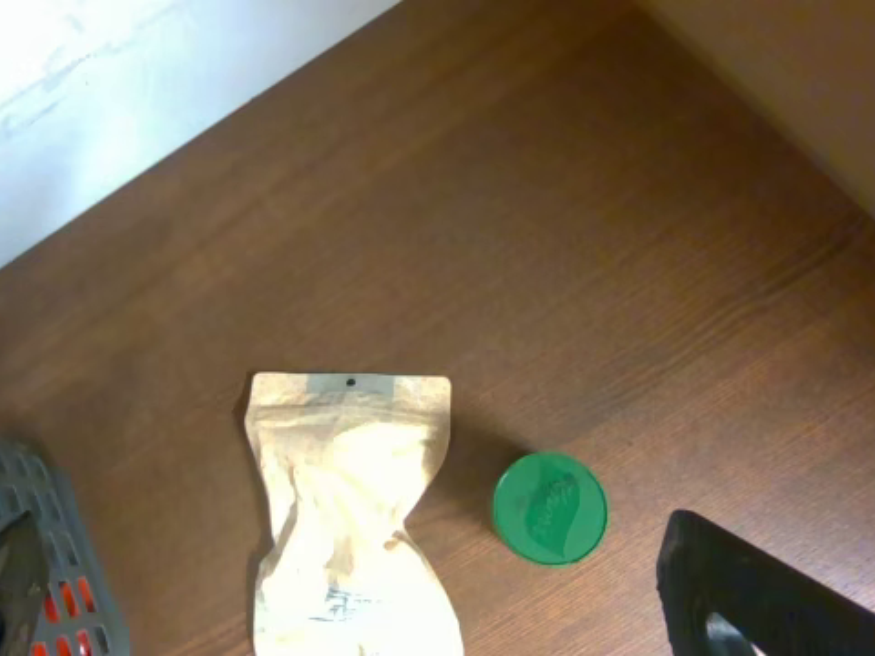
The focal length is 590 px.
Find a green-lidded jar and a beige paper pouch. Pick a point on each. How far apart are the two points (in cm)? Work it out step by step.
Green-lidded jar: pixel (551, 511), depth ≈ 34.8 cm
Beige paper pouch: pixel (349, 429), depth ≈ 43.1 cm
Difference in the image plane ≈ 12.5 cm
Depth difference = 43.1 − 34.8 = 8.3 cm
Total distance = √(difference in the image plane² + depth difference²) = √(12.5² + 8.3²) = 15.0 cm
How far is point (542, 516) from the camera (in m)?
0.348
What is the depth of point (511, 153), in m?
0.508
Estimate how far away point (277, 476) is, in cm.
43.2
